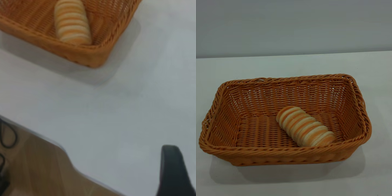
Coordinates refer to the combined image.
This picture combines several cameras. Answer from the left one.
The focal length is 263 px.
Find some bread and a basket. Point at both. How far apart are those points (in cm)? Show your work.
Bread: pixel (72, 20), depth: about 50.1 cm
Basket: pixel (87, 56), depth: about 43.8 cm
Difference across the image: about 8.4 cm
Depth difference = 50.1 - 43.8 = 6.3 cm
Distance = sqrt(difference across the image^2 + depth difference^2) = sqrt(8.4^2 + 6.3^2) = 10.5 cm
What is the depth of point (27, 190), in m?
1.18
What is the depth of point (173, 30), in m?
0.58
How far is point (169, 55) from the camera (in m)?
0.54
